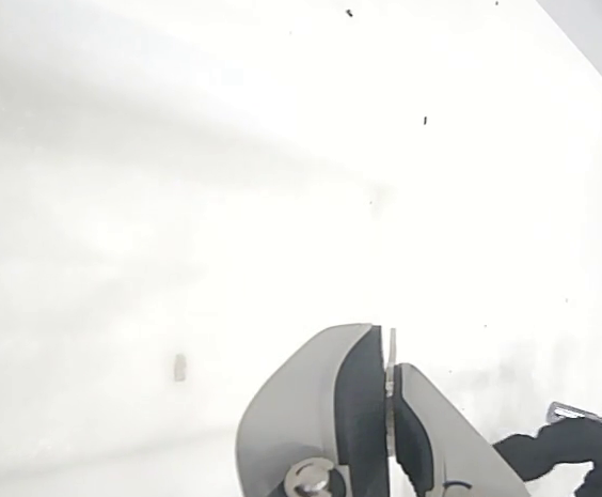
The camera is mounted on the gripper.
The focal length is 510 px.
depth reading for point (572, 78): 463 mm.
point (498, 158) vs point (332, 113) nearer camera: Point (332, 113).
farther object (point (398, 101) | point (339, 345)): Point (398, 101).
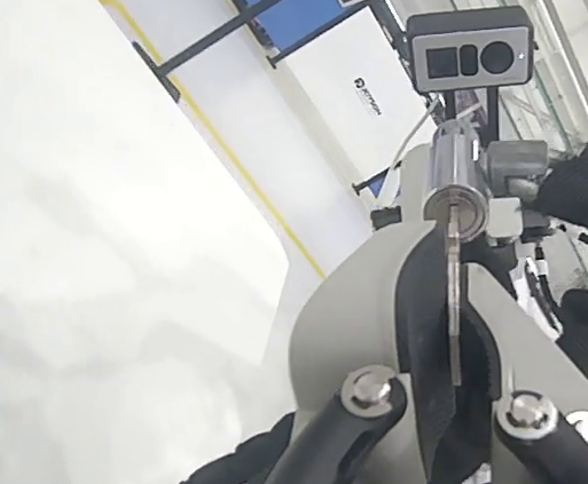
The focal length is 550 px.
depth reading for point (31, 271): 391 mm.
point (291, 86) vs the flat silver metal key seen at (453, 310) nearer camera: The flat silver metal key seen at (453, 310).
farther object (point (506, 406) | point (344, 78)): Point (344, 78).
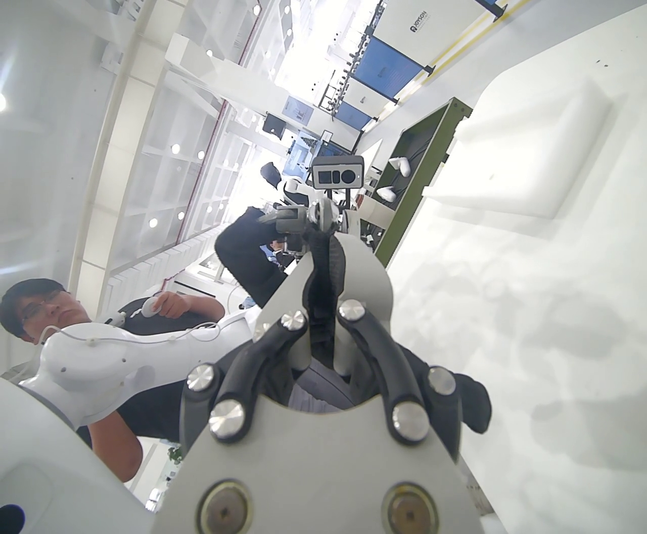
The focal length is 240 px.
depth reading for point (96, 115): 3402 mm.
point (479, 36) vs point (406, 138) nearer camera: Point (406, 138).
farther object (point (101, 85) | point (478, 78)): Point (101, 85).
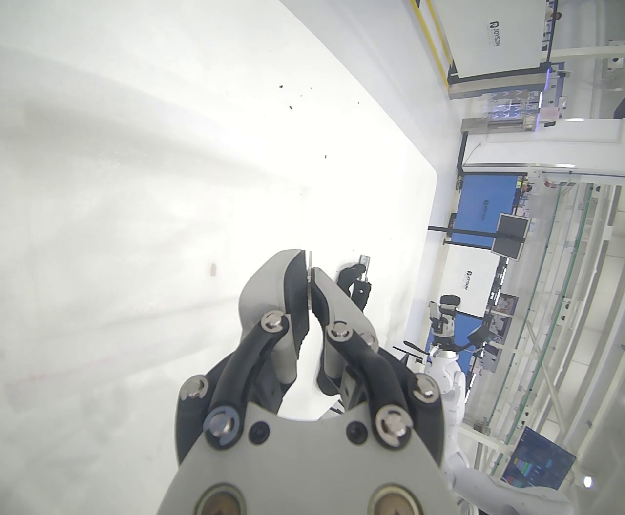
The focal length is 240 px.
depth reading for point (382, 86): 1813 mm.
point (480, 280) vs point (330, 441) nearer camera: Point (330, 441).
farther object (point (442, 193) | point (248, 207)): Point (442, 193).
